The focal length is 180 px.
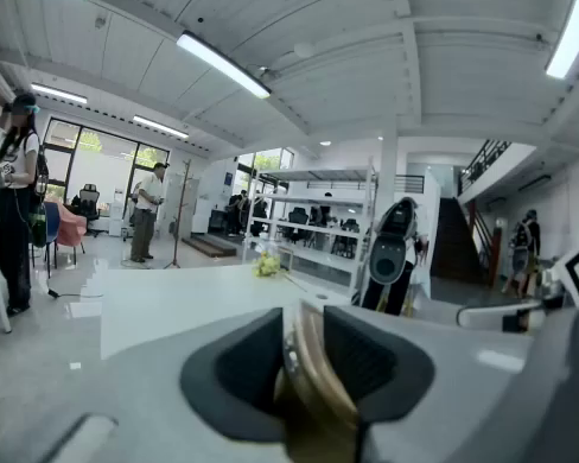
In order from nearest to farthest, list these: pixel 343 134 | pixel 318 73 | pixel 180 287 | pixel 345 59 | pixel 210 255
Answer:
pixel 180 287 → pixel 345 59 → pixel 318 73 → pixel 343 134 → pixel 210 255

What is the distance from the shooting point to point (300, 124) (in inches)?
111.50

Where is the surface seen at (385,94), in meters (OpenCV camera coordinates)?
(1.237, -1.776, 1.778)

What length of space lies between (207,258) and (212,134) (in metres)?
2.65

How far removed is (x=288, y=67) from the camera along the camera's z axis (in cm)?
165.1

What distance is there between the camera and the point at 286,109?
2493 mm

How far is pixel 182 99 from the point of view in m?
2.39

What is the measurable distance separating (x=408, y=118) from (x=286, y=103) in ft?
6.14

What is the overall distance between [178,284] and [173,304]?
148 mm

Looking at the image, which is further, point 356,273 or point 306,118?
point 306,118

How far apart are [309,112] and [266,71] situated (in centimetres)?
132.0

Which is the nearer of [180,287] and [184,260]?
[180,287]

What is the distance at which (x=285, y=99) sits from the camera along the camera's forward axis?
230.3 cm

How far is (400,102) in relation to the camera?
1.84 metres

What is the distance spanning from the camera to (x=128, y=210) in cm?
303.1

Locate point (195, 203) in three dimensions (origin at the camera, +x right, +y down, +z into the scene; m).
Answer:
(-2.574, -0.737, 4.534)

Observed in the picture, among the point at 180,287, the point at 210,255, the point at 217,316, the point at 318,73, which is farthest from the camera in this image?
the point at 210,255

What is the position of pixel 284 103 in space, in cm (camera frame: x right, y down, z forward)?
(-9.7, -199.8, 242.1)

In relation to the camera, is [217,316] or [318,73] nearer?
[217,316]

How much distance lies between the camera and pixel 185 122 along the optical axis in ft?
9.74

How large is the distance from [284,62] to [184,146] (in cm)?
396.6

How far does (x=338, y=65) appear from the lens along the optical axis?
4.959 feet

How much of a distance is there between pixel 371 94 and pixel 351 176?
1181mm
